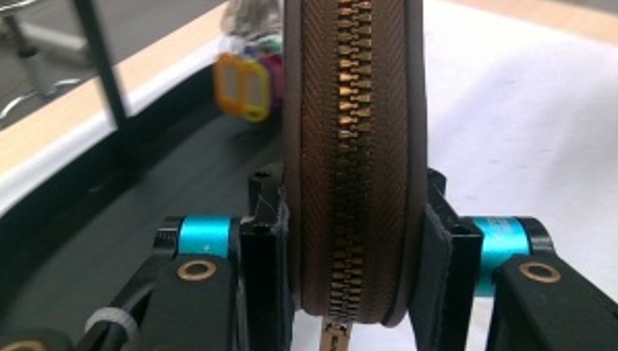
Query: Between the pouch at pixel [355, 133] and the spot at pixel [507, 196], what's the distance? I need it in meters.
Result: 0.242 m
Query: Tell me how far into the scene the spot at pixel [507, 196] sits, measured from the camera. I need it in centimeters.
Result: 29.7 cm
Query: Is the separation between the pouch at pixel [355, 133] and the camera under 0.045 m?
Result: nope
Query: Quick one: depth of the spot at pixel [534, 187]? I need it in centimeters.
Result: 30.2 cm
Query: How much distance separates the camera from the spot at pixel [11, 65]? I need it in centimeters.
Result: 162.6 cm
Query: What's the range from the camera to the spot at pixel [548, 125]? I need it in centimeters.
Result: 35.0 cm
